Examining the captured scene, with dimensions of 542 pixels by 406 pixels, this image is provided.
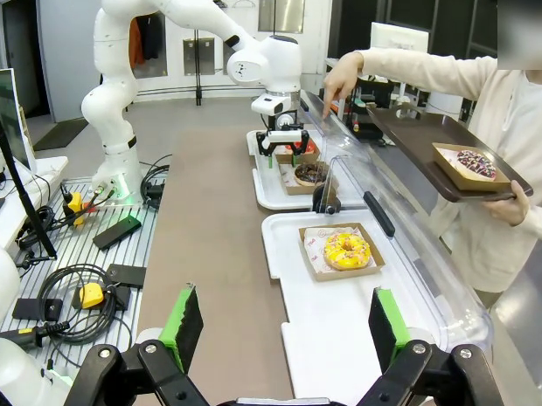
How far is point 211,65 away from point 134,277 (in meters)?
3.649

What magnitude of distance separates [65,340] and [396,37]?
305.5 centimetres

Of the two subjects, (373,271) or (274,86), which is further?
(274,86)

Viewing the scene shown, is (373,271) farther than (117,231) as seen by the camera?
No

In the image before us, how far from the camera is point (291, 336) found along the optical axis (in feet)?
1.507

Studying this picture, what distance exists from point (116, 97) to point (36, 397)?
0.790 meters

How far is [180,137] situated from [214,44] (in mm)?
3102

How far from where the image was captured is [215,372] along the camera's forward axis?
0.424 metres

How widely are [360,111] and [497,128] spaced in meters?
2.776

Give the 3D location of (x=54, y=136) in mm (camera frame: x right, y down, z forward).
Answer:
(-2735, -853, 3293)

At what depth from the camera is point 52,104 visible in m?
3.524

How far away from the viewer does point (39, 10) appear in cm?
269.2

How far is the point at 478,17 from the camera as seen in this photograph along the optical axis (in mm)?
3185

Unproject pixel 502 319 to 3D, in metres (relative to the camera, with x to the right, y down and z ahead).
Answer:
(1.364, 0.678, 1.420)

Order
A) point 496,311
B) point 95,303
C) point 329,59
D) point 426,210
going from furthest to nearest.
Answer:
point 329,59, point 426,210, point 496,311, point 95,303

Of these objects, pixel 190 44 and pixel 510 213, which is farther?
pixel 190 44

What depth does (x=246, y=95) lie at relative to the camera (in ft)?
13.501

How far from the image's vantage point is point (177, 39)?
11.566 ft

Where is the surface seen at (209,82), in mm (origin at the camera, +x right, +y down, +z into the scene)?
(-810, -1590, 3917)

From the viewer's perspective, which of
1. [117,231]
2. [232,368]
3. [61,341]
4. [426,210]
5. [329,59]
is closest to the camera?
[232,368]

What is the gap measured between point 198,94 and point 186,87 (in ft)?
0.766

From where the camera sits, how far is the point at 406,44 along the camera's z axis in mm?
2473

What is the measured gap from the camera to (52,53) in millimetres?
3104
